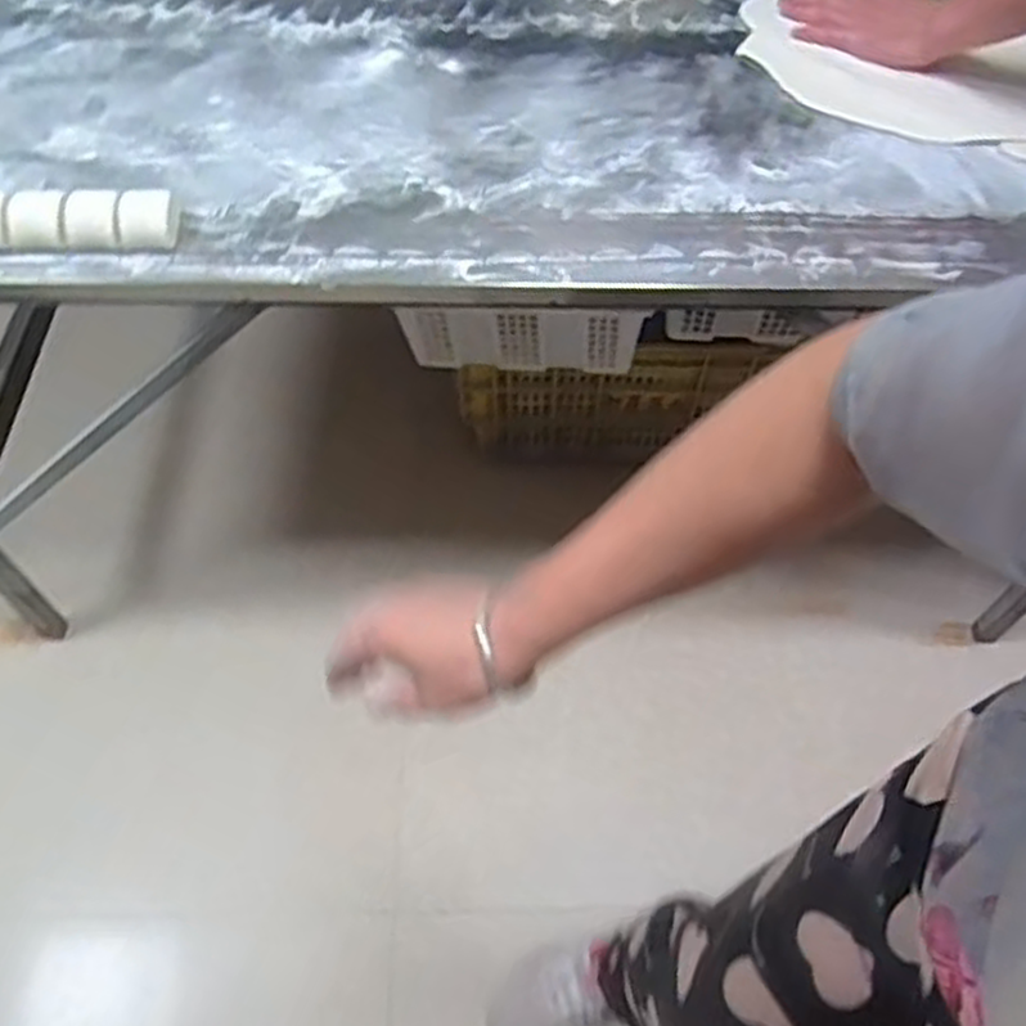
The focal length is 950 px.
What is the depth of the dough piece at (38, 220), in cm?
84.1
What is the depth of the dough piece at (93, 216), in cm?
84.1
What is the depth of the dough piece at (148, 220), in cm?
84.1
